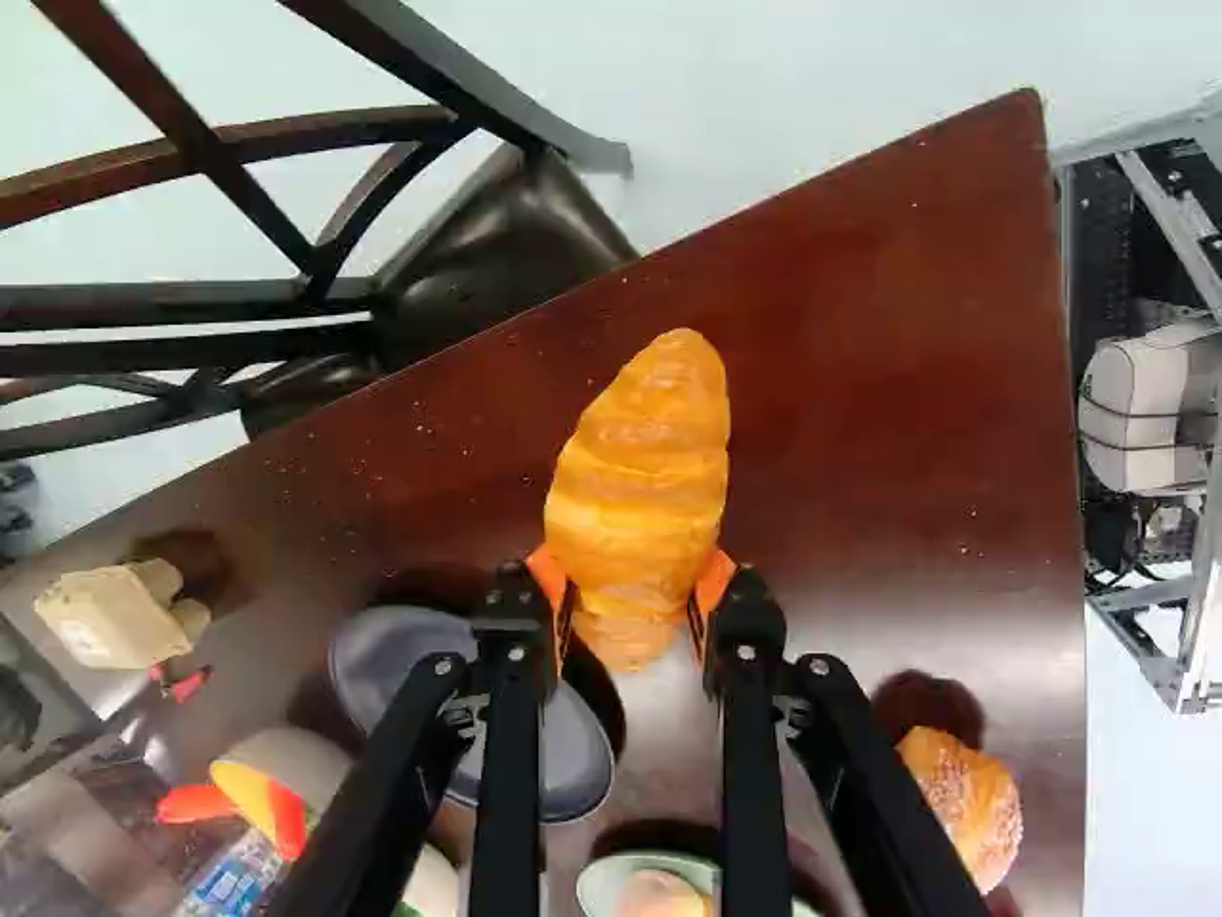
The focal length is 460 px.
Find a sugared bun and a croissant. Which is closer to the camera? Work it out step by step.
Sugared bun: pixel (969, 791), depth ≈ 23.2 cm
Croissant: pixel (634, 505), depth ≈ 13.8 cm
Compare the depths: 13.8 < 23.2
Closer to the camera: croissant
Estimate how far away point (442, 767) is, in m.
0.116
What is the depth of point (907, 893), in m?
0.078
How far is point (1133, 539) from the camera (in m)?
0.508
